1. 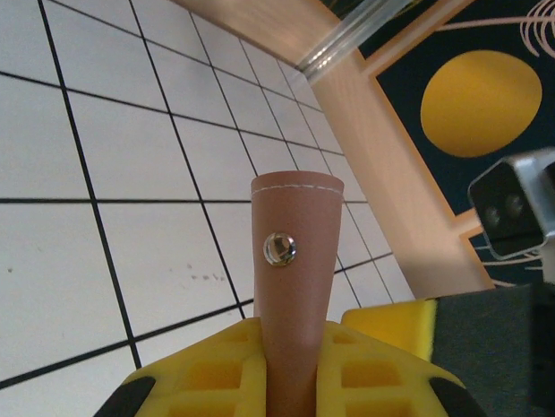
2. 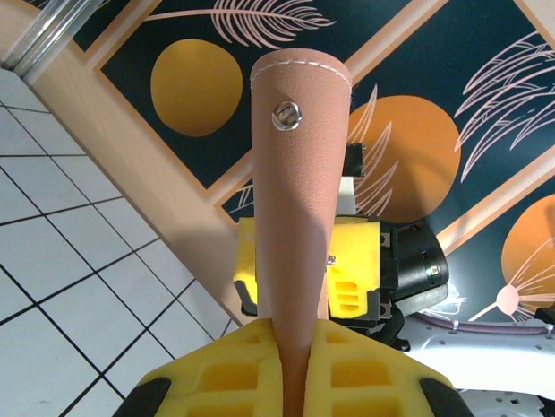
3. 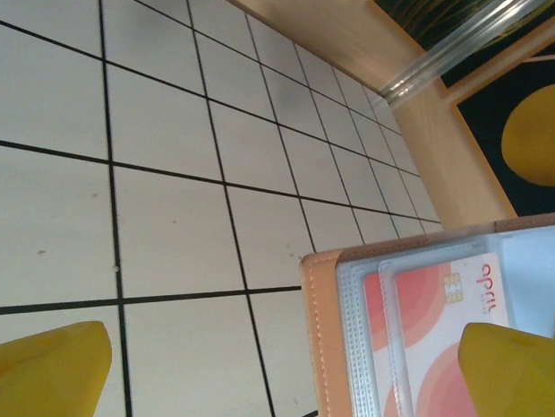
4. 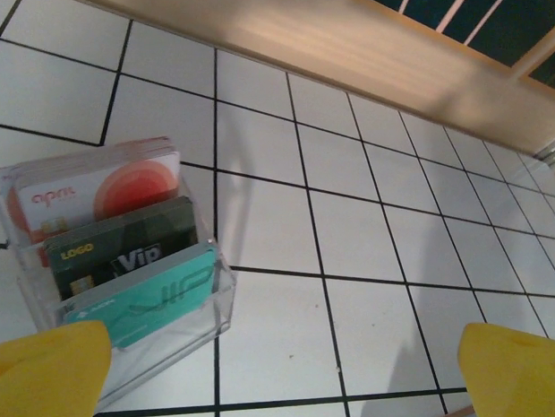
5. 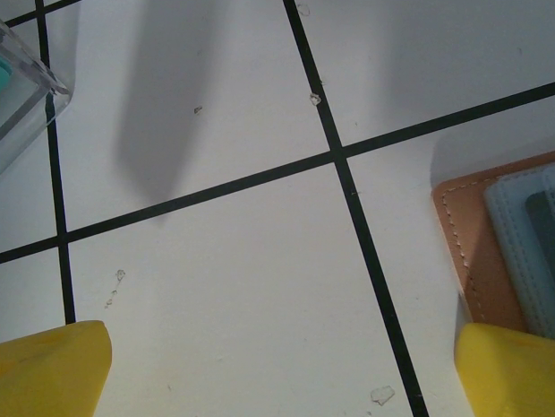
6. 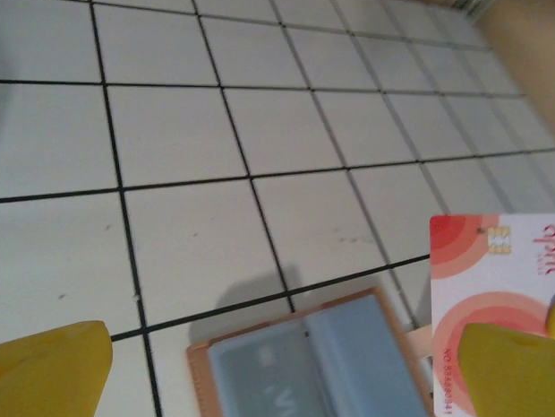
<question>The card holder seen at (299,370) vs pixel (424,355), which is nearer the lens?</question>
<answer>The closer one is the card holder seen at (299,370).</answer>
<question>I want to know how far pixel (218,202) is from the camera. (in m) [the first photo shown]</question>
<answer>0.346m, roughly.</answer>
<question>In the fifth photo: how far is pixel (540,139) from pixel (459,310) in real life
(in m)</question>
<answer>About 0.055m.</answer>
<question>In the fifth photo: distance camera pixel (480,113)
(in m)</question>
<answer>Approximately 0.107m.</answer>
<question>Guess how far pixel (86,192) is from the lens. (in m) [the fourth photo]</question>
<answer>Estimated at 0.194m.</answer>
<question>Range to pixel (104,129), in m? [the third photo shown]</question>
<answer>Looks like 0.263m.</answer>
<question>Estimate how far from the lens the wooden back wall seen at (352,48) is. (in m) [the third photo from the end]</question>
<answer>That's 0.508m.</answer>
